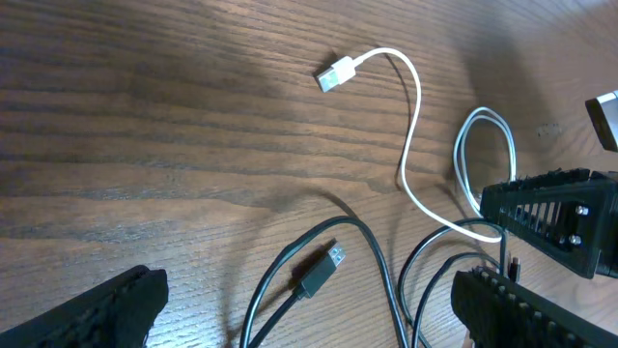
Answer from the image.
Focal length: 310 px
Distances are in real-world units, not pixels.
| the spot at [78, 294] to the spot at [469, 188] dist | 0.315 meters. |
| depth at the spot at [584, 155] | 0.513 meters. |
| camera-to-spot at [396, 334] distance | 0.241 meters. |
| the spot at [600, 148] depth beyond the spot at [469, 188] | 0.249 meters. |
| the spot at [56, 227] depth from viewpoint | 0.131 meters. |
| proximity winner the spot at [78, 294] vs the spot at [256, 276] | The spot at [78, 294]. |
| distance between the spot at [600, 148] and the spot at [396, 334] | 0.580 meters. |
